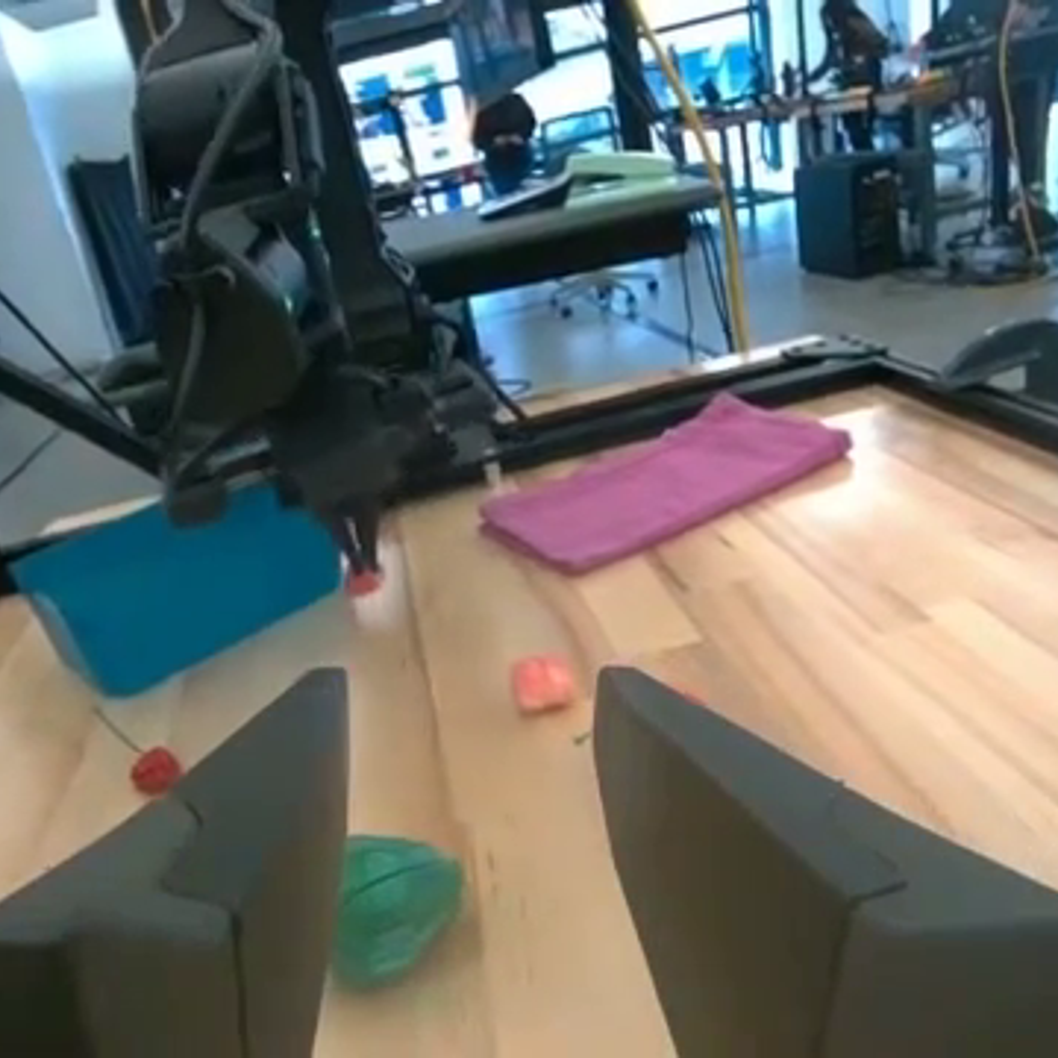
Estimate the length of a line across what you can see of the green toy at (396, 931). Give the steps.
True size ~ 4.4 cm
Opposite edges: (392, 981), (406, 841)
Size in the image = sqrt((406 - 392)**2 + (981 - 841)**2) = 141 px
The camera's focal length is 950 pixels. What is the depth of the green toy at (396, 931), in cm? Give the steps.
Distance from the camera = focal length * true size / size in the image = 950 * 4.4 / 141 = 29.6 cm
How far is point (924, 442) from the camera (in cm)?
61.2
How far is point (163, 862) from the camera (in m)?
0.06
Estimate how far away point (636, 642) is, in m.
0.47
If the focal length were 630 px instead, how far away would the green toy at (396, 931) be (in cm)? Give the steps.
Distance from the camera = focal length * true size / size in the image = 630 * 4.4 / 141 = 19.7 cm
